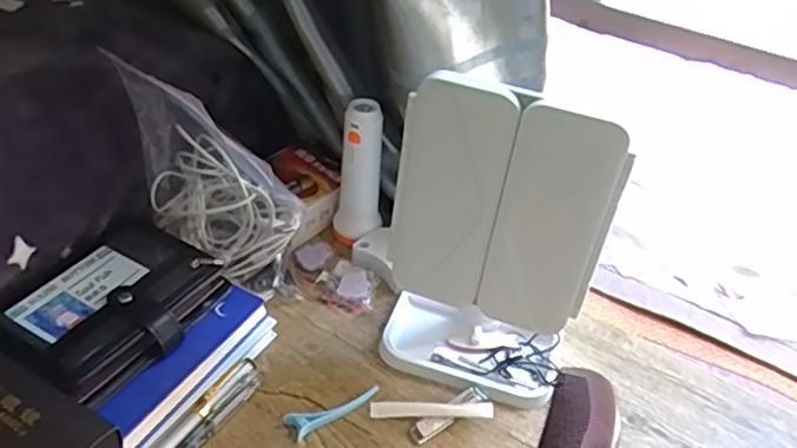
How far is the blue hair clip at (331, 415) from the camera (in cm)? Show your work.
Edge pixels: (294, 436), (378, 387)
Physical size ≈ 7.2 cm
Size in pixels = √((378 - 294)² + (436 - 387)²) = 97 px
Focal length ≈ 680 px
Depth = focal length · physical size / size in pixels = 680 · 7.2 / 97 = 50.5 cm
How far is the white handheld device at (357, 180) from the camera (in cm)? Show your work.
Edge pixels: (353, 99), (351, 246)
Physical size ≈ 13.3 cm
Size in pixels = √((353 - 351)² + (246 - 99)²) = 147 px
Depth = focal length · physical size / size in pixels = 680 · 13.3 / 147 = 61.5 cm
